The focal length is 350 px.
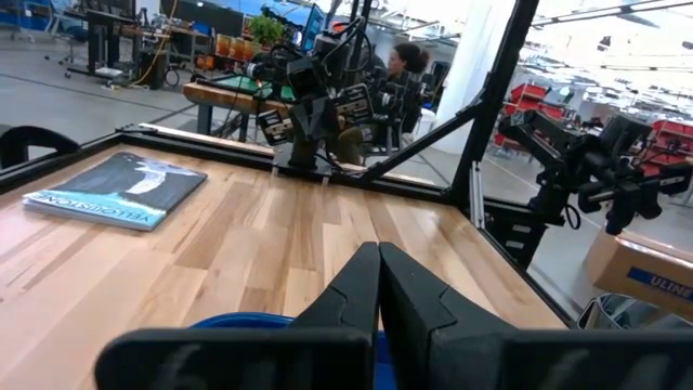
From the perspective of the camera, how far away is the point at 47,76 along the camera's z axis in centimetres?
456.6

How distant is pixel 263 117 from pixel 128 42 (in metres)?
5.920

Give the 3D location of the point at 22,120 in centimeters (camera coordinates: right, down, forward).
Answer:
(-279.9, -66.3, 297.6)

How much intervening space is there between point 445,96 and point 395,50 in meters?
2.266

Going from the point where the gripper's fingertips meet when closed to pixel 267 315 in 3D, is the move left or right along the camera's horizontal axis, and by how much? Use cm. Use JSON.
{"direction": "left", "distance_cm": 8.4}

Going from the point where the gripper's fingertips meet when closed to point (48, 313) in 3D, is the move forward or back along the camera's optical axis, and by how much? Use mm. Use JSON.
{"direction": "forward", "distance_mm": 183}

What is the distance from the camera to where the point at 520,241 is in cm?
85.7

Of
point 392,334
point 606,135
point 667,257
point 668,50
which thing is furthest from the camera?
point 668,50

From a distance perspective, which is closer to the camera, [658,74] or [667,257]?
[667,257]

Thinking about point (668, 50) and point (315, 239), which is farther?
point (668, 50)

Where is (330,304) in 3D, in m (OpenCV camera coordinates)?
(-0.003, 0.020, 0.066)

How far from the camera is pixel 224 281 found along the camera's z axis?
383 mm

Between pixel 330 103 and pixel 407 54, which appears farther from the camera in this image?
pixel 407 54

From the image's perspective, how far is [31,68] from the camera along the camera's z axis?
4.755 meters

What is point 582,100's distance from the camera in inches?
194.97

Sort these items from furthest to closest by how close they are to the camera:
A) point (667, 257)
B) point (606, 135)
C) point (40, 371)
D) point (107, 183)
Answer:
1. point (667, 257)
2. point (606, 135)
3. point (107, 183)
4. point (40, 371)

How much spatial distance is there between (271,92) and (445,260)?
5.090 feet

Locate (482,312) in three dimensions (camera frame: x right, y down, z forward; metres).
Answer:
(0.024, 0.021, 0.064)

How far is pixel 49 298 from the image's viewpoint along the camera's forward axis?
307mm

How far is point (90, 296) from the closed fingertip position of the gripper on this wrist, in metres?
0.333

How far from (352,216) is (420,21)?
5218 mm

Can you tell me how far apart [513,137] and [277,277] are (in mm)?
842

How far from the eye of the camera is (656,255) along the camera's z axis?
2.541 m

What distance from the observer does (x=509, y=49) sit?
691 millimetres

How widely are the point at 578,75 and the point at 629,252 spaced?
3.365 m

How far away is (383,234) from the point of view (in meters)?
0.590

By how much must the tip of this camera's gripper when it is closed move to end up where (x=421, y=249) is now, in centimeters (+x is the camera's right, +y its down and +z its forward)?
(10.8, 6.4, 45.9)
